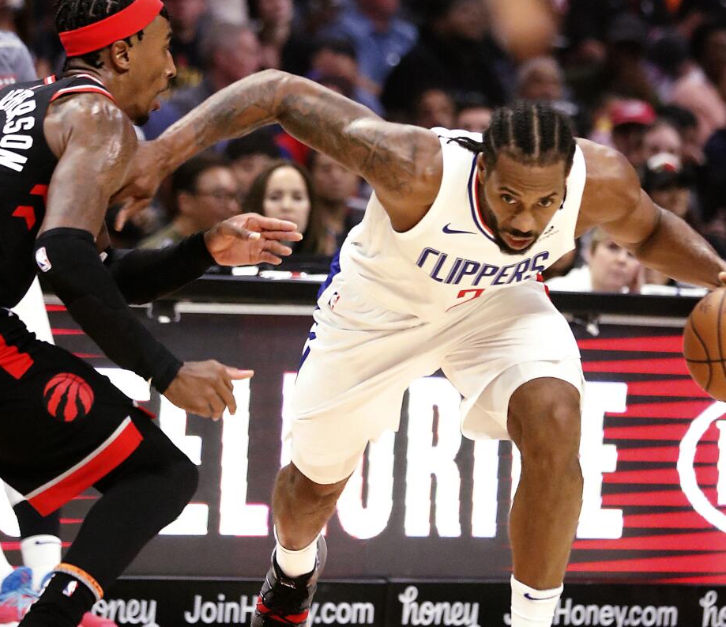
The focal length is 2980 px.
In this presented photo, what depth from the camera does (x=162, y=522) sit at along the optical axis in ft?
23.0

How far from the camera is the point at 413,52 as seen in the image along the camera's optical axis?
66.7 ft

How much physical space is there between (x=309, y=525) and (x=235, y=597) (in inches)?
77.3

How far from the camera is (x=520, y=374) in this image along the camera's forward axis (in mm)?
8225

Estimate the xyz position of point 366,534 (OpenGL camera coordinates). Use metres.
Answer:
(0.02, -0.85, -11.52)

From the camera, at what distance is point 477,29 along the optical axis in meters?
21.5

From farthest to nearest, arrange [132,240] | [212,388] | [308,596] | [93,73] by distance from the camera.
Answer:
[132,240]
[308,596]
[93,73]
[212,388]

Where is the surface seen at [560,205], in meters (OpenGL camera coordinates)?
(0.52, 0.28, -7.87)

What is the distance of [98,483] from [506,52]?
15948mm

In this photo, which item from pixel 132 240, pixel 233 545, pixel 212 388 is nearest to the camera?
pixel 212 388

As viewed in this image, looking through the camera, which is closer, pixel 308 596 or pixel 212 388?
pixel 212 388

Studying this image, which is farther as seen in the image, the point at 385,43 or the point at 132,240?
the point at 385,43

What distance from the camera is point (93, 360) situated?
11.1 metres

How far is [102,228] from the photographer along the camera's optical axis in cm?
754

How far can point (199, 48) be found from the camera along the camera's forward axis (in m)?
19.2

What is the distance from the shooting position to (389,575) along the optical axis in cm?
1158

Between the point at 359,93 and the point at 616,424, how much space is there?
8.08 meters

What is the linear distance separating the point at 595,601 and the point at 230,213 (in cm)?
280

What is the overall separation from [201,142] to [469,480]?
13.4ft

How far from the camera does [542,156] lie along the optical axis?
751cm

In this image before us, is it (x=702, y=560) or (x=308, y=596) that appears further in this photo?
(x=702, y=560)

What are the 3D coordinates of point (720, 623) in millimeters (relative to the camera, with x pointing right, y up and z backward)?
(1471, -1275, -12275)

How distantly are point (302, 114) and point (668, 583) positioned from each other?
4.51 meters
